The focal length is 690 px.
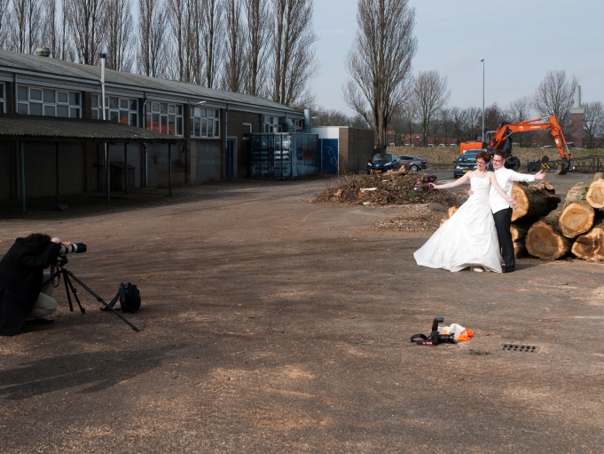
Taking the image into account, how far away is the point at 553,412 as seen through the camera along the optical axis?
4.72 meters

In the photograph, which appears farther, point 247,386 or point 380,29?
point 380,29

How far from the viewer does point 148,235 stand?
49.9 feet

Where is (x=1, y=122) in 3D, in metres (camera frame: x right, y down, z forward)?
(-8.79, -3.06, 20.26)

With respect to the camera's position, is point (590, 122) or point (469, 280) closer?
point (469, 280)

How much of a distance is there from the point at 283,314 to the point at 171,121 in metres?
27.3

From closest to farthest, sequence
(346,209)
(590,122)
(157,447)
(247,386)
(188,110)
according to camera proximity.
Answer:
(157,447)
(247,386)
(346,209)
(188,110)
(590,122)

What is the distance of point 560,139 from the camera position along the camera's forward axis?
38674mm

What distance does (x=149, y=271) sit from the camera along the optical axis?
10.7 metres

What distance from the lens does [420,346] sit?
6428mm

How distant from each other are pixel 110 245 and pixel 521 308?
8.53m

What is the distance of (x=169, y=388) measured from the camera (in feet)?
17.4

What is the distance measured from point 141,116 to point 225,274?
73.3ft

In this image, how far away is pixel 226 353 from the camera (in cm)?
623

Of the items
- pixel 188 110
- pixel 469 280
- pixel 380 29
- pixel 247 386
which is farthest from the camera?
pixel 380 29

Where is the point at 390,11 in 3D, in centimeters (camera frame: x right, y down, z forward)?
(639, -1551, 4946)

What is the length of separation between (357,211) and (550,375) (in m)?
15.1

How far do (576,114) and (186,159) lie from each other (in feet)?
147

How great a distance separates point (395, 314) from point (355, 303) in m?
0.71

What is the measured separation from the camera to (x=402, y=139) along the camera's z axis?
3104 inches

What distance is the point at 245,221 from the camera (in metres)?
18.2

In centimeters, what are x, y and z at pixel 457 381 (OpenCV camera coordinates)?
(122, 121, 539)

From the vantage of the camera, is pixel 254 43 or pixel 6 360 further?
pixel 254 43
